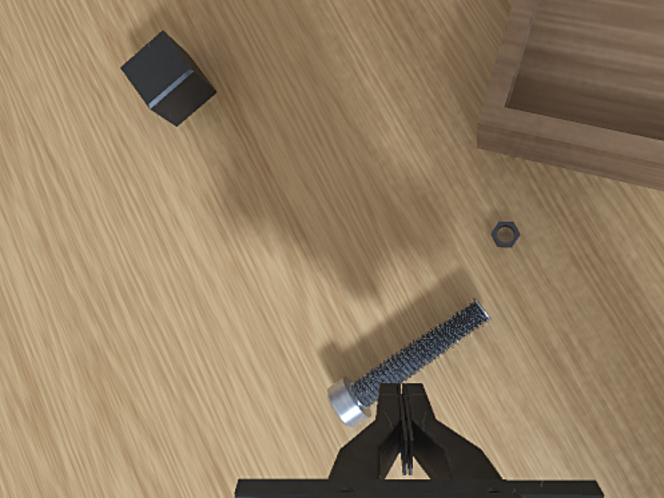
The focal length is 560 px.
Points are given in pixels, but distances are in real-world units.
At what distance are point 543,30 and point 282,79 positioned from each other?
0.111m

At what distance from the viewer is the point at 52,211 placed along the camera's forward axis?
0.274 meters

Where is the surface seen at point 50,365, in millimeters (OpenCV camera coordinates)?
(-130, 54, 264)

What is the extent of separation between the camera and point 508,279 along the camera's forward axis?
0.717 ft

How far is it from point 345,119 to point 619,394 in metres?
0.155

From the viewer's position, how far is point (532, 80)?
8.78 inches

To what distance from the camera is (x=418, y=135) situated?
0.235 metres

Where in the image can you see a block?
(169, 79)

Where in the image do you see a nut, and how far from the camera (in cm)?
(509, 226), 21.7 cm

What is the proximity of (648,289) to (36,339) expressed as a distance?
0.265 meters

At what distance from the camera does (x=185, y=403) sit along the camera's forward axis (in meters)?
0.245

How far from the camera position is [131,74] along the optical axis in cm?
24.3

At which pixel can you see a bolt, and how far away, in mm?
(402,365), 211 mm

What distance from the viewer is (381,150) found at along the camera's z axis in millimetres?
238

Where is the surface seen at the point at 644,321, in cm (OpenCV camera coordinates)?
(11.7, 2.7, 20.5)

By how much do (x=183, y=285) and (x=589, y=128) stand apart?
17.6cm

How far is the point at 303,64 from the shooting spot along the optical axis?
9.90 inches
